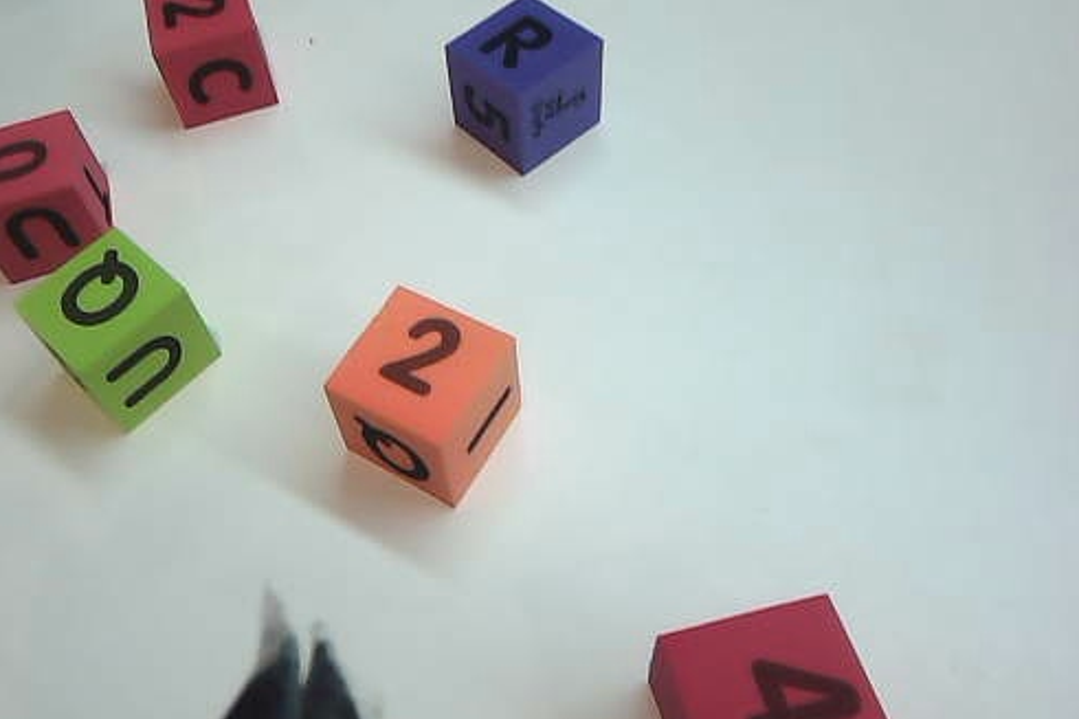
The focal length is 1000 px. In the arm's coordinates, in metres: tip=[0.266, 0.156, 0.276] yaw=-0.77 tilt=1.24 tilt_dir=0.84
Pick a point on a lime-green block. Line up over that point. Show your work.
Lime-green block: pixel (110, 313)
Where the gripper would land: below the image
Error right in the image ≈ -0.133 m
Error up in the image ≈ 0.202 m
Image right, in the arm's axes = (cos(yaw), sin(yaw)) = (cos(-0.77), sin(-0.77)) = (0.718, -0.696)
Image up, in the arm's axes = (-sin(yaw), cos(yaw)) = (0.696, 0.718)
Move = error right · image right + error up · image up = -0.133 · (0.718, -0.696) + 0.202 · (0.696, 0.718) = (0.045, 0.238) m
Target = tip + move = (0.266, 0.156) + (0.045, 0.238) = (0.311, 0.394) m
Distance to move = √(0.045² + 0.238²) = 0.242 m
Lined up before moving (within 0.02 m)? 0.242 ≥ 0.02, so no
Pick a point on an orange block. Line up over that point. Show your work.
Orange block: pixel (423, 390)
Where the gripper would land: below the image
Error right in the image ≈ -0.012 m
Error up in the image ≈ 0.159 m
Image right, in the arm's axes = (cos(yaw), sin(yaw)) = (cos(-0.77), sin(-0.77)) = (0.718, -0.696)
Image up, in the arm's axes = (-sin(yaw), cos(yaw)) = (0.696, 0.718)
Move = error right · image right + error up · image up = -0.012 · (0.718, -0.696) + 0.159 · (0.696, 0.718) = (0.102, 0.123) m
Target = tip + move = (0.266, 0.156) + (0.102, 0.123) = (0.368, 0.279) m
Distance to move = √(0.102² + 0.123²) = 0.160 m
Lined up before moving (within 0.02 m)? 0.160 ≥ 0.02, so no
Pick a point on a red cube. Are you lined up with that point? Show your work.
Red cube: pixel (203, 36)
Where the gripper would land: below the image
Error right in the image ≈ -0.117 m
Error up in the image ≈ 0.361 m
Image right, in the arm's axes = (cos(yaw), sin(yaw)) = (cos(-0.77), sin(-0.77)) = (0.718, -0.696)
Image up, in the arm's axes = (-sin(yaw), cos(yaw)) = (0.696, 0.718)
Move = error right · image right + error up · image up = -0.117 · (0.718, -0.696) + 0.361 · (0.696, 0.718) = (0.167, 0.341) m
Target = tip + move = (0.266, 0.156) + (0.167, 0.341) = (0.433, 0.497) m
Distance to move = √(0.167² + 0.341²) = 0.380 m
Lined up (within 0.02 m)? 0.380 ≥ 0.02, so no
